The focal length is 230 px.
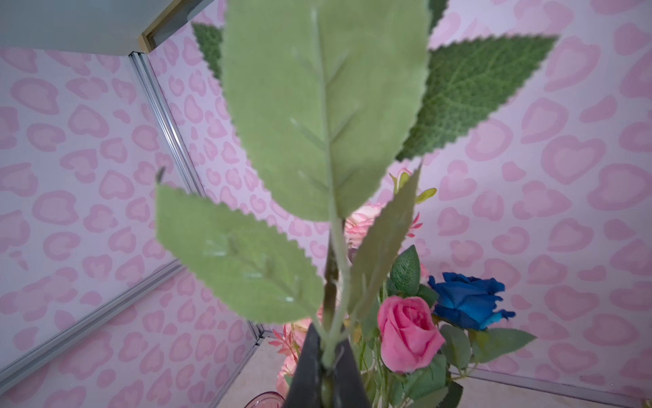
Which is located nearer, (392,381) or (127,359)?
(392,381)

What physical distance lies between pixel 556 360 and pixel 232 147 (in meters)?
0.90

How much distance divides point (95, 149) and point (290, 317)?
75.8cm

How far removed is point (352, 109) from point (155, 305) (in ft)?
2.64

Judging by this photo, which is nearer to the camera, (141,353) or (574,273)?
(574,273)

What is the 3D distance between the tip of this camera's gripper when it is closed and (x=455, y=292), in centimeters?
17.9

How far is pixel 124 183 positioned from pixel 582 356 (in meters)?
1.12

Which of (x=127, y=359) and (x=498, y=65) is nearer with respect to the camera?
(x=498, y=65)

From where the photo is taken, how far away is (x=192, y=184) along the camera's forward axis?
0.73 metres

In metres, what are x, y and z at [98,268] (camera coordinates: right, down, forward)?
(-0.540, 0.142, 0.546)

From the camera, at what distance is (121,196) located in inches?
23.48

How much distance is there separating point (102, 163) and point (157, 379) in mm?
556

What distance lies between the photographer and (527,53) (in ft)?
0.20

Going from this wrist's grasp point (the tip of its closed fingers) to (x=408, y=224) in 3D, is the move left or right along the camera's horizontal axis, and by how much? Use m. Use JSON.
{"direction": "right", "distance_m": 0.031}

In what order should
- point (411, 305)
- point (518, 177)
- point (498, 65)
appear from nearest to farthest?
point (498, 65), point (411, 305), point (518, 177)

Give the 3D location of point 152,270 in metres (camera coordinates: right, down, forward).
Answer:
(-0.482, 0.173, 0.641)

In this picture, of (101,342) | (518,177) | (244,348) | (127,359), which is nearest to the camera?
(518,177)

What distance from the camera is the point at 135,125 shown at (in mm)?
639

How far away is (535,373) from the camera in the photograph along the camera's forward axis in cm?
51.1

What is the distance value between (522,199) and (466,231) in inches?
4.24

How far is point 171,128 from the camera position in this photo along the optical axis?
69.5cm

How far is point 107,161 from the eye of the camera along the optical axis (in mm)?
580

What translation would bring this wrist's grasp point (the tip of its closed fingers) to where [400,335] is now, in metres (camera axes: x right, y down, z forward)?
(0.062, 0.047, 0.087)

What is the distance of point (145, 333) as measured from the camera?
612 millimetres

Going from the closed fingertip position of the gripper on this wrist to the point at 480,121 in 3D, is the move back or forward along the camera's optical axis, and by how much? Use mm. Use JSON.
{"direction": "back", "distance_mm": 29}

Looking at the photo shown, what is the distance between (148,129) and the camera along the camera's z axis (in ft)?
2.18

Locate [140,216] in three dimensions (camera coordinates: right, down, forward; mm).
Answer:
(-505, 30, 628)
